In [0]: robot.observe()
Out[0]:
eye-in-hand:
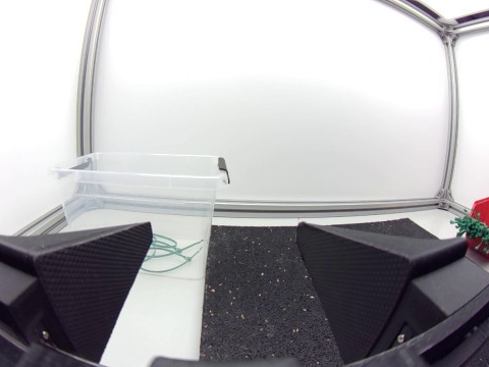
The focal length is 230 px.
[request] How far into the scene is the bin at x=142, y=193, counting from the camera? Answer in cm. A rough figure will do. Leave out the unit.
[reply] 28
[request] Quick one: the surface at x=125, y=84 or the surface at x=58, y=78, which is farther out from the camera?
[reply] surface at x=125, y=84
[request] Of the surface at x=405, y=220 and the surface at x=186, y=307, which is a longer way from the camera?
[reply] surface at x=405, y=220
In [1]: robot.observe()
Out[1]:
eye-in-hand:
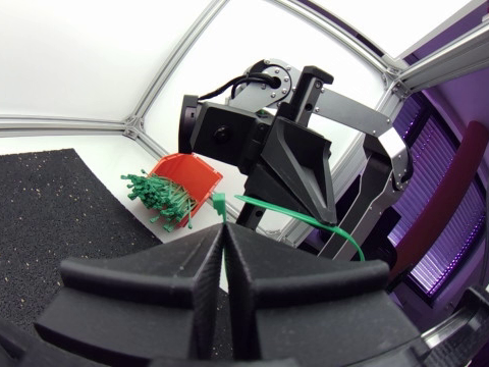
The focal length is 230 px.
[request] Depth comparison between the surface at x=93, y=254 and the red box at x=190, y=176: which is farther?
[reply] red box at x=190, y=176
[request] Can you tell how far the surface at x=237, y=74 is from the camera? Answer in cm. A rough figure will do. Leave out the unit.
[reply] 74
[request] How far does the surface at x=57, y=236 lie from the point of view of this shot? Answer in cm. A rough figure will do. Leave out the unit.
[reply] 26
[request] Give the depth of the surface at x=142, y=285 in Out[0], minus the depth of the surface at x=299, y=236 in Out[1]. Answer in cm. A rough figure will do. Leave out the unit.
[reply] -47
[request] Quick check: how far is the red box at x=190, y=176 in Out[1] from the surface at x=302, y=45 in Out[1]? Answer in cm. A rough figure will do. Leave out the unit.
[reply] 59
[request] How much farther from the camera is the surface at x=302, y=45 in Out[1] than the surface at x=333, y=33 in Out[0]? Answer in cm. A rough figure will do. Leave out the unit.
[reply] 13
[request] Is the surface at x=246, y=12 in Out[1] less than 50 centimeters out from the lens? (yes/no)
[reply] no
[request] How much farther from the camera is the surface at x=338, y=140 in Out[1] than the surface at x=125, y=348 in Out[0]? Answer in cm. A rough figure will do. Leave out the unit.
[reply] 55
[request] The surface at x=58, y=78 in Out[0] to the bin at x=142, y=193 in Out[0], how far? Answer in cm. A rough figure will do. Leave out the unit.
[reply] 41
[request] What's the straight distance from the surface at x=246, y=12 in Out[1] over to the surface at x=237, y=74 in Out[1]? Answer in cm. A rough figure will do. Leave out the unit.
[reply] 26
